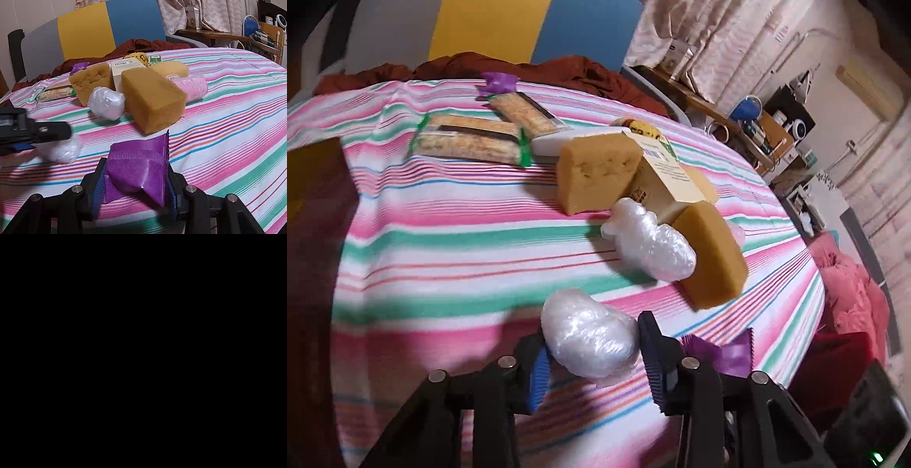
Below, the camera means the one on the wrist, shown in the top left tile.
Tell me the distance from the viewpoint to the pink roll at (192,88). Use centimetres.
Roughly 18.9 cm.
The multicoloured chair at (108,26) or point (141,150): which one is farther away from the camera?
The multicoloured chair at (108,26).
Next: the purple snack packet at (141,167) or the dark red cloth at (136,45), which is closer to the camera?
The purple snack packet.
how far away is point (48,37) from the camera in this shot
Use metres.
Roughly 0.773 m.
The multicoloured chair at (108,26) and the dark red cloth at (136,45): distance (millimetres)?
Roughly 405 mm.
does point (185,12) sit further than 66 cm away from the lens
Yes.
